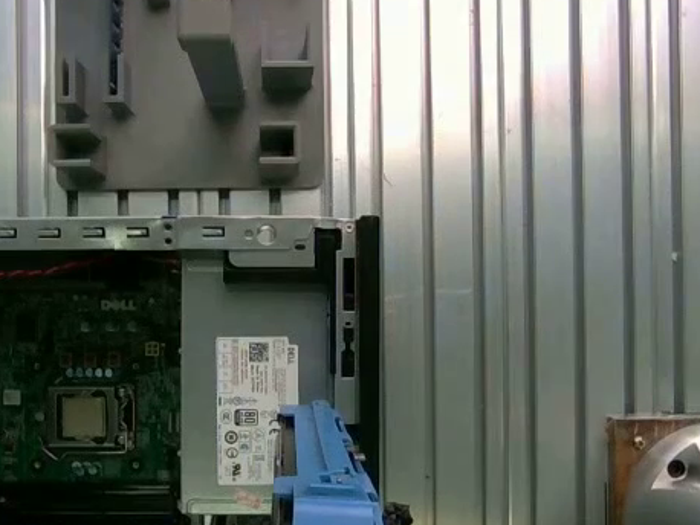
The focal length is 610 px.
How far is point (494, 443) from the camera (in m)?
0.472
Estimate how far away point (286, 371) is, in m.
0.314
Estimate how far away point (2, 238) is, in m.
0.299
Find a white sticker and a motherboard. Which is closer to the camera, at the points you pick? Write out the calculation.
White sticker: at (257, 367), depth ≈ 31.4 cm
Motherboard: at (32, 370), depth ≈ 45.3 cm
Depths: 31.4 < 45.3
Closer to the camera: white sticker
